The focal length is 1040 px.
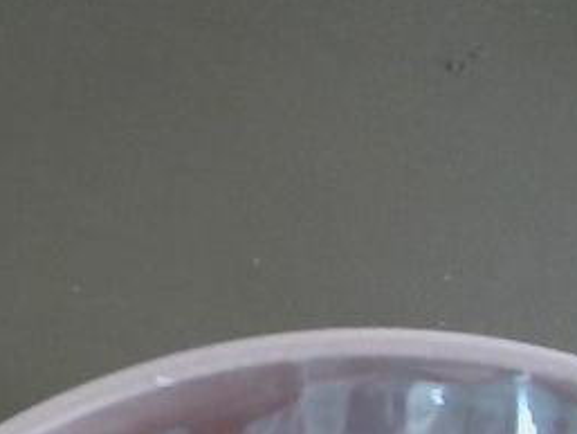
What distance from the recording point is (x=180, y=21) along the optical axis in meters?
0.24

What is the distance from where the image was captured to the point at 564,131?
0.800 ft

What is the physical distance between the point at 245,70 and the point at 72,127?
4.1 centimetres

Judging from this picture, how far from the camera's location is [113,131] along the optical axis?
0.774 feet

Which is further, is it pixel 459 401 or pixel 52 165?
pixel 52 165

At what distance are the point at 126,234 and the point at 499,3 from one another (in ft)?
0.33

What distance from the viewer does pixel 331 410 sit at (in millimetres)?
171

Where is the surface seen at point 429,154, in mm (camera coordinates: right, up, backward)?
(32, 14, -241)

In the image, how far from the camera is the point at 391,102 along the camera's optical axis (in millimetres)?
242

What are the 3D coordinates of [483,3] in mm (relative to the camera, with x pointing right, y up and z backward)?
(43, 48, -246)

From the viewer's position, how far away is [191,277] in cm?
23.4

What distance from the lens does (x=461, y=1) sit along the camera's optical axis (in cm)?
24.5

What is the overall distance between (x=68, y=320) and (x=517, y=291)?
101 mm

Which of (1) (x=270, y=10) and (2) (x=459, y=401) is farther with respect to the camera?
(1) (x=270, y=10)

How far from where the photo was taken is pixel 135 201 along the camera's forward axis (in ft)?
0.77

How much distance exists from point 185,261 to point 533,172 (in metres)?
0.08

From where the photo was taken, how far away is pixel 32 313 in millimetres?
230

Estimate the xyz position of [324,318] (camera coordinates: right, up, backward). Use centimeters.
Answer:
(0.8, -2.3, -23.5)

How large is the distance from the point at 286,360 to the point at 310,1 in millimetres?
101

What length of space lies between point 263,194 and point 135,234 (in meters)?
0.03
